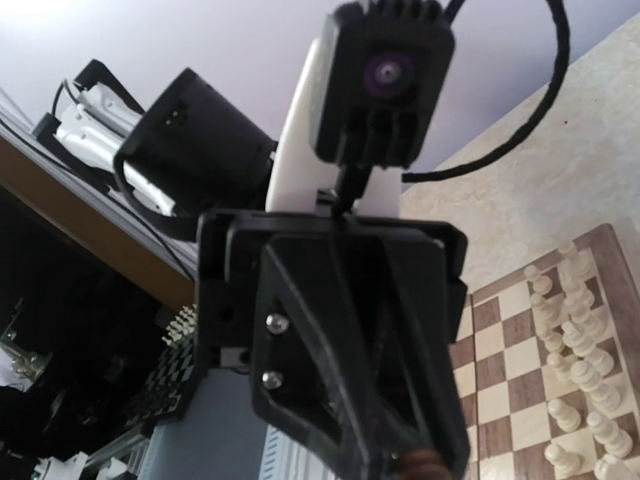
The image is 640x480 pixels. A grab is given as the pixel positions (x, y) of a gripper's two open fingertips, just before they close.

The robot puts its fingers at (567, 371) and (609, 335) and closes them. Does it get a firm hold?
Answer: Yes

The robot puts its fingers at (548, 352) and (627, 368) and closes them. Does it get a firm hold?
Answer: No

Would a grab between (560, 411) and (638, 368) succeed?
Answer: Yes

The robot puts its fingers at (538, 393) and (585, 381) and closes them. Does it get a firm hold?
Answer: No

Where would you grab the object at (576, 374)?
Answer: [[566, 408], [632, 371]]

